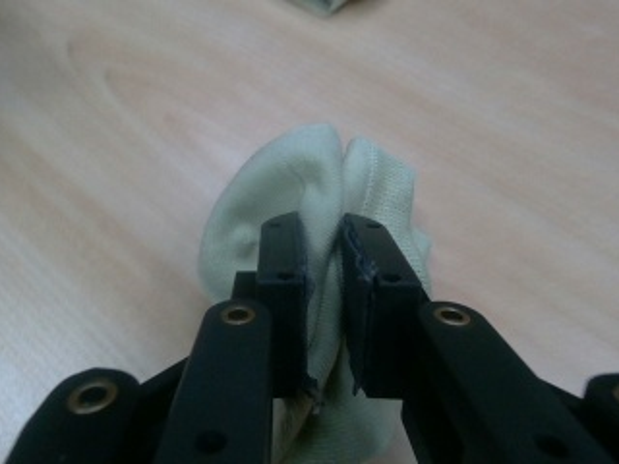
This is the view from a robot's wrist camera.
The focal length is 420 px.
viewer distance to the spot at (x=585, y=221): 16.6 centimeters
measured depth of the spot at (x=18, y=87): 17.0 centimeters
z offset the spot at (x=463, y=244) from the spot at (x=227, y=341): 9.2 centimeters
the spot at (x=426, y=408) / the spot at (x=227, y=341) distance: 3.3 centimeters
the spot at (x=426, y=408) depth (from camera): 6.7 centimeters
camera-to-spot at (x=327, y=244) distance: 9.3 centimeters
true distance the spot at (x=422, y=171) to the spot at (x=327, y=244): 9.1 centimeters
